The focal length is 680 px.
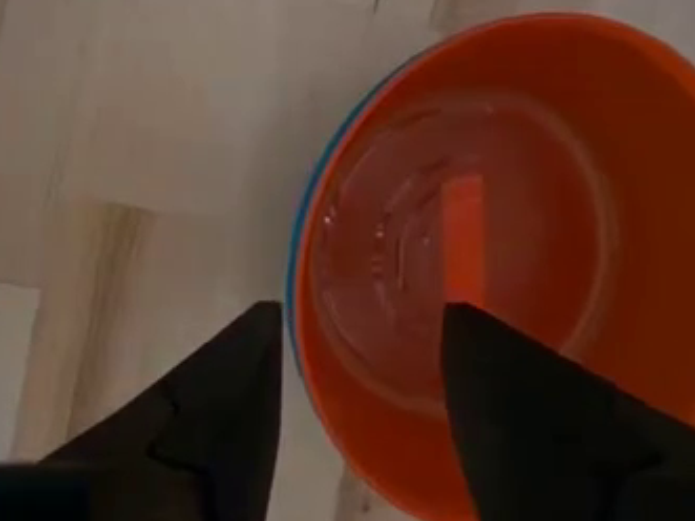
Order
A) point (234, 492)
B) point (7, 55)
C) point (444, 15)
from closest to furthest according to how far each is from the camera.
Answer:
point (234, 492) < point (7, 55) < point (444, 15)

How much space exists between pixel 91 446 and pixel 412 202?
0.131m

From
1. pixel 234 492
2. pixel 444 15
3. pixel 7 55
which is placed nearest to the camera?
pixel 234 492

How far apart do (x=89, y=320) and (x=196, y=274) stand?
0.030 m

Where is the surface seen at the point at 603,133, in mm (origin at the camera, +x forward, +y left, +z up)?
(176, -66, 33)

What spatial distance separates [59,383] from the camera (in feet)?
0.569

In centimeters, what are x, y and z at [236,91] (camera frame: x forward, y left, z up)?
(17.4, 2.9, 4.4)

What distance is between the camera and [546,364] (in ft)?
0.273

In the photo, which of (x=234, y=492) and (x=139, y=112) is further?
(x=139, y=112)

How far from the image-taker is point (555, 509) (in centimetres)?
7.2

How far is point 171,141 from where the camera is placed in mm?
171

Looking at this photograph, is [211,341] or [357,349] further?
[357,349]

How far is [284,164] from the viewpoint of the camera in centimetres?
18.0

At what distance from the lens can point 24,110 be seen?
16.0cm

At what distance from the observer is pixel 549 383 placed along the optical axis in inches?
3.06

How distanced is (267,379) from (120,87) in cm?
10.8

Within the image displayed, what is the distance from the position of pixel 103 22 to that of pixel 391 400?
0.396 ft

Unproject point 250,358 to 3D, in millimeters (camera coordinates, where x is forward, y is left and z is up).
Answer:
(84, 12, -12)

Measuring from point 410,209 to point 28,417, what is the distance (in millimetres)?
113

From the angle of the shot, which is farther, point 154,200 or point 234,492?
point 154,200

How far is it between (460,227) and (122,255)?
0.296 ft

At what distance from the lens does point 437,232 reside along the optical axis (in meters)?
0.186

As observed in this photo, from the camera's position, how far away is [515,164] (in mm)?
187
